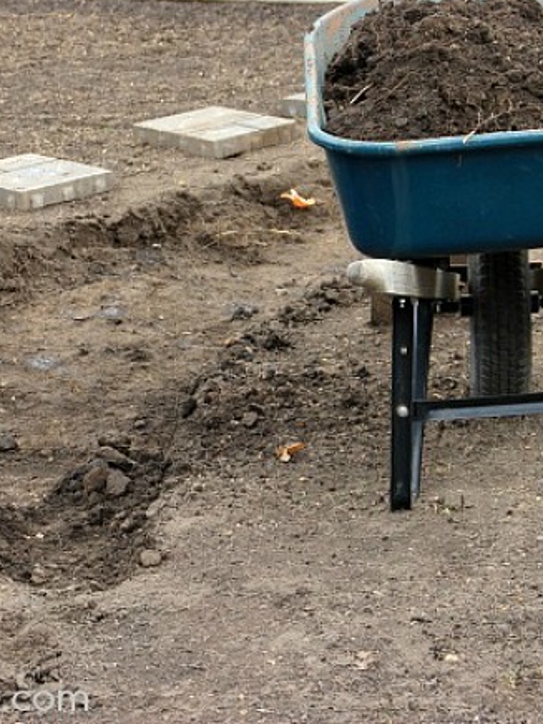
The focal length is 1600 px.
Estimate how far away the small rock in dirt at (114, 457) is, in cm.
427.0
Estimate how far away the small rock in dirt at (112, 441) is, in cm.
439.5
